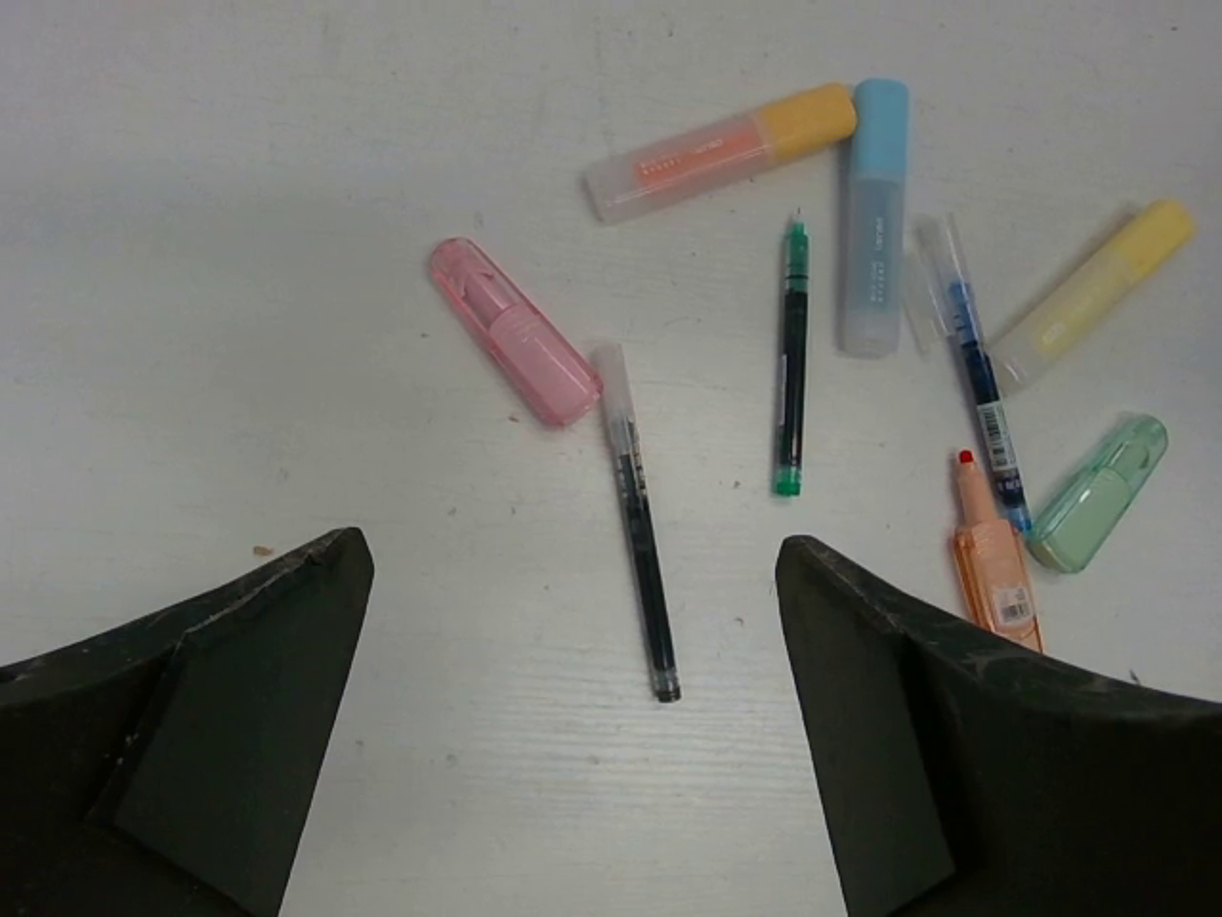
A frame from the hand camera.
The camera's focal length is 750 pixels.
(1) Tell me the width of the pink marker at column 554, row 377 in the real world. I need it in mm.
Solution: About 24 millimeters, judging by the image.
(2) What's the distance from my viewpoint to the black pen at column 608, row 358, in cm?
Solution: Estimated at 30.2 centimeters.
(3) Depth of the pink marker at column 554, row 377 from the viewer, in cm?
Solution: It's about 28.6 centimeters away.
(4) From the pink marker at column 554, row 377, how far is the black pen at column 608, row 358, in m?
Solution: Roughly 0.028 meters.
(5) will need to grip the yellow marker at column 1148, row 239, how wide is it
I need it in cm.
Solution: 2.3 centimeters or so.
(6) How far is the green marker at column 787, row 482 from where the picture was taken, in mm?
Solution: Maybe 306 millimeters.
